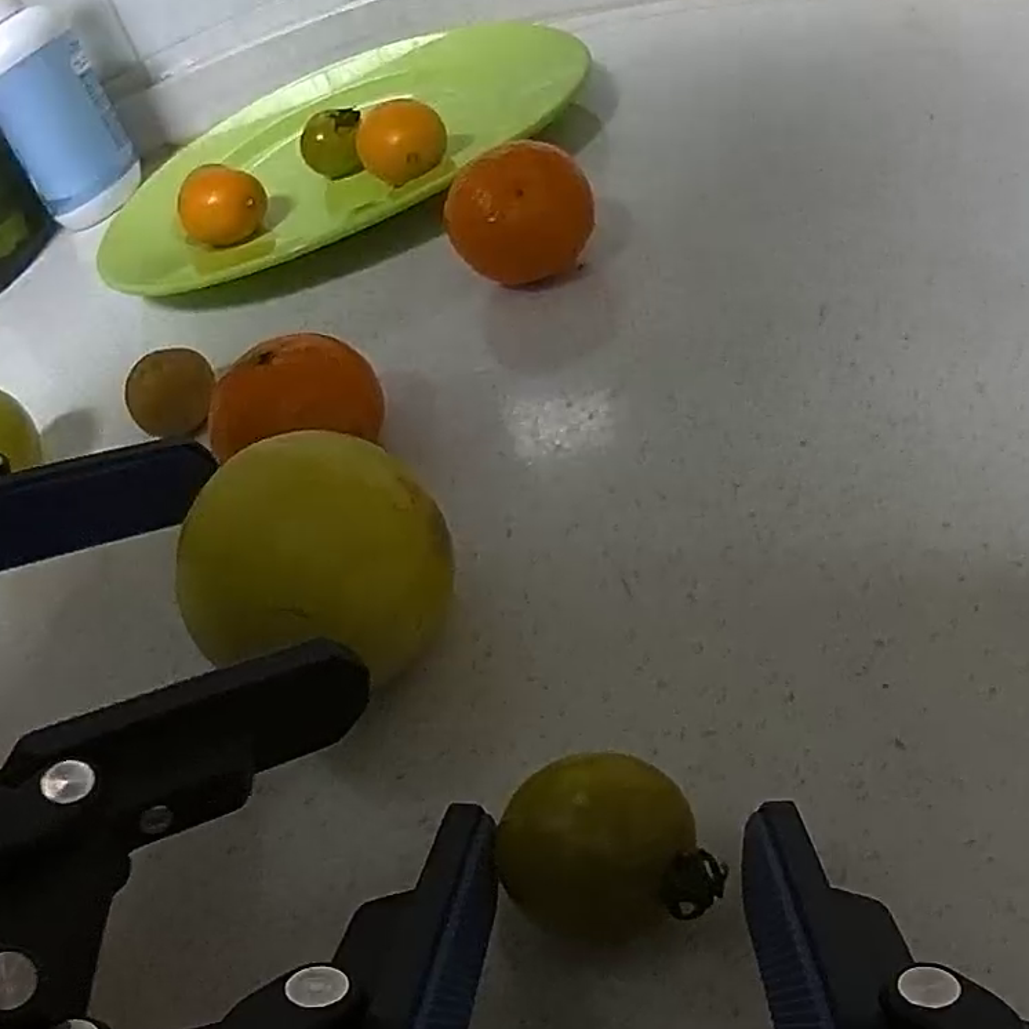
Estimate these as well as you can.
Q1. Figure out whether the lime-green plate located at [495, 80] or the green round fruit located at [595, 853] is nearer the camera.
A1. The green round fruit.

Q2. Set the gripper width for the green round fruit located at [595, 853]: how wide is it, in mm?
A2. 28 mm.

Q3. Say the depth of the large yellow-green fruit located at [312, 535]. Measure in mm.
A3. 129 mm.

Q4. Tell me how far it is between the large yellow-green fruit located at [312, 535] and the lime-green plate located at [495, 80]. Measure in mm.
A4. 286 mm.

